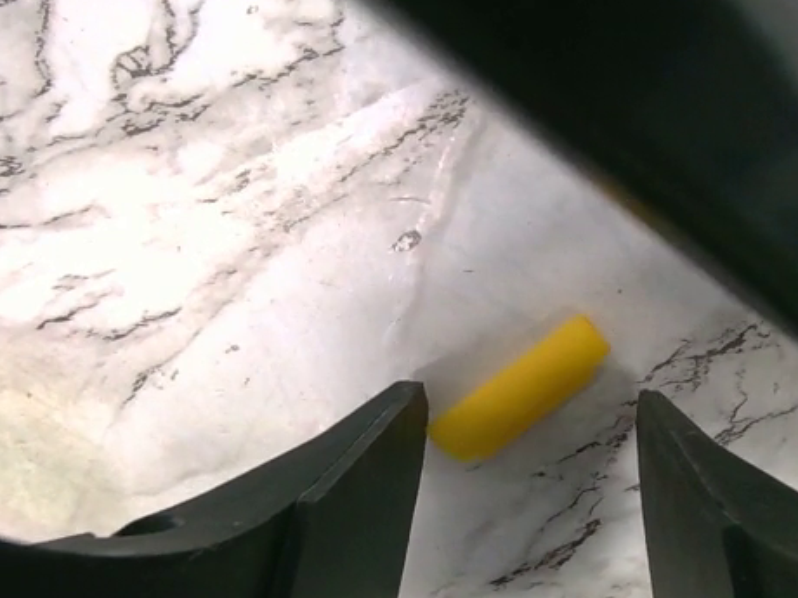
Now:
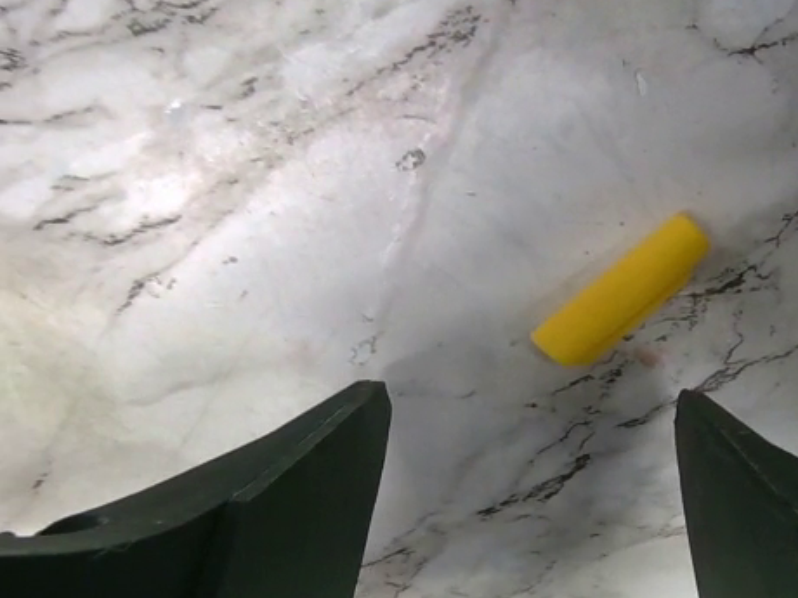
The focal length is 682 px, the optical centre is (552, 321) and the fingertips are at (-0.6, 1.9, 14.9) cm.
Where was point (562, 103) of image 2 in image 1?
[554, 177]
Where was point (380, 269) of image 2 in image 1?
[382, 350]
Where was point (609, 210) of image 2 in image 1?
[607, 279]
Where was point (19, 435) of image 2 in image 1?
[30, 531]
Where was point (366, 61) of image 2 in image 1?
[358, 147]
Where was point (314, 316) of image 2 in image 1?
[318, 398]
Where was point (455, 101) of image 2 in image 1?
[448, 181]
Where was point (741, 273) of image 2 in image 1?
[742, 332]
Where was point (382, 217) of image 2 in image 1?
[381, 299]
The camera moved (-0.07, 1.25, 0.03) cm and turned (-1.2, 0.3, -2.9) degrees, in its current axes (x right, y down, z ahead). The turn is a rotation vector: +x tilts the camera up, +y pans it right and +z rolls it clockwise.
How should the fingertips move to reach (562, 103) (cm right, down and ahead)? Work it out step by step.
In image 1: (554, 177)
Lens distortion: small
Without the rotation = (554, 177) rotated by (1.2, -0.3, 2.9) degrees = (558, 162)
Parallax in y = 162 − 103 = 59 px
Pixels from centre = 162 − 321 = -159 px
Depth = (focal length × move down − pixels from centre × move ahead) / parallax = (682 × 1.25 − (-159) × 0.03) / 59 = (852.5 − (-4.77)) / 59 = 857.27 / 59 = 14.5 cm
Right of the camera = (x − centre x) × depth / focal length = (562 − 552) × 14.5 / 682 = 0.2 cm
Down from the camera = (y − centre y) × depth / focal length = (103 − 321) × 14.5 / 682 = -4.6 cm
Offset = (right, down, depth) − fingertips = (0.2, -4.6, 14.5) − (-0.6, 1.9, 14.9) = (0.8, -6.5, -0.4) cm
Would closing now pinch that exact spot? no
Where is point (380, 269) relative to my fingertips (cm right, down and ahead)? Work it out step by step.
In image 1: (382, 350)
Lens distortion: small
Without the rotation = (382, 350) rotated by (1.2, -0.3, 2.9) degrees = (377, 327)
Parallax in y = 327 − 269 = 58 px
Pixels from centre = 327 − 321 = 6 px
Depth = (focal length × move down − pixels from centre × move ahead) / parallax = (682 × 1.25 − 6 × 0.03) / 58 = (852.5 − 0.18) / 58 = 852.32 / 58 = 14.7 cm
Right of the camera = (x − centre x) × depth / focal length = (380 − 552) × 14.7 / 682 = -3.7 cm
Down from the camera = (y − centre y) × depth / focal length = (269 − 321) × 14.7 / 682 = -1.1 cm
Offset = (right, down, depth) − fingertips = (-3.7, -1.1, 14.7) − (-0.6, 1.9, 14.9) = (-3.1, -3.0, -0.2) cm
Would closing now pinch that exact spot? no
